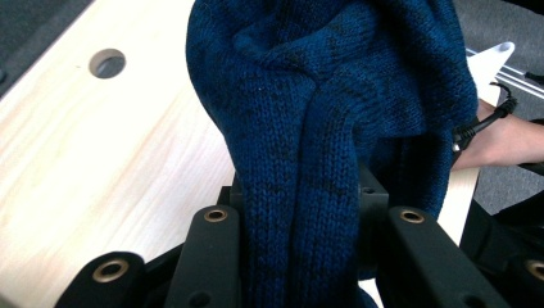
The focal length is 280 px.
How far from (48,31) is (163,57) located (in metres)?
1.143

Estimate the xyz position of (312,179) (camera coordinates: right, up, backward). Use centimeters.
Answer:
(1.1, -0.6, -7.3)

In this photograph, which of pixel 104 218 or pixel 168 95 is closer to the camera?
pixel 104 218

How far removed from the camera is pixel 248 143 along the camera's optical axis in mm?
76

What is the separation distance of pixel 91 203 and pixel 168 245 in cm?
10.7

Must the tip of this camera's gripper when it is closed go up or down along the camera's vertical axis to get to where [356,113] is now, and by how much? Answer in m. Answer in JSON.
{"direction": "up", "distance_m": 0.019}

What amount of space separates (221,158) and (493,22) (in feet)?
5.444

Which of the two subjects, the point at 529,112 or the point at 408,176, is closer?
the point at 408,176

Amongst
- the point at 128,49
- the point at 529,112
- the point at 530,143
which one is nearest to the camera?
the point at 530,143

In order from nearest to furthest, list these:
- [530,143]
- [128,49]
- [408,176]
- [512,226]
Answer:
[408,176] → [530,143] → [128,49] → [512,226]

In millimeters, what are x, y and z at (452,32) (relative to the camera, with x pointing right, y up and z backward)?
(56, 38, -86)

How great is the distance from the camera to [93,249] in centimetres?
31.2

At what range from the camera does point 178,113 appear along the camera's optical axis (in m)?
0.368

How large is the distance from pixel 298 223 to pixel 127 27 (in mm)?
451

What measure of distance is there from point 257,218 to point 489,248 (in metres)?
0.496

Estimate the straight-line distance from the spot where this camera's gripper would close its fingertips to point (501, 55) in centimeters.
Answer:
23.4

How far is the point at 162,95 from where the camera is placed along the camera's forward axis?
0.375 metres

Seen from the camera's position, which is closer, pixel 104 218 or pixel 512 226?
pixel 104 218

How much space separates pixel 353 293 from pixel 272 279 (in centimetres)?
2.1

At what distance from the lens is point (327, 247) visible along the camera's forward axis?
0.070 m

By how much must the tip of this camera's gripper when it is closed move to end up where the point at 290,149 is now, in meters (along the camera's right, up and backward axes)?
(-0.005, 0.009, 0.039)

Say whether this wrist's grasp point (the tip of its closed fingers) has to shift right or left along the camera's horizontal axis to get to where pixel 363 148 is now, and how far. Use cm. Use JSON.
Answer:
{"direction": "right", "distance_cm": 2.0}

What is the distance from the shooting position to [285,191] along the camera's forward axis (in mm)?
73

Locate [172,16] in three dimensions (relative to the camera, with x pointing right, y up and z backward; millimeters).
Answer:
(-150, 209, -418)

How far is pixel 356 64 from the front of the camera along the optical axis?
8.4 centimetres

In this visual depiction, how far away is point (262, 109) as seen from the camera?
0.251ft

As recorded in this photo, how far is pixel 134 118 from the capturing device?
0.363 metres
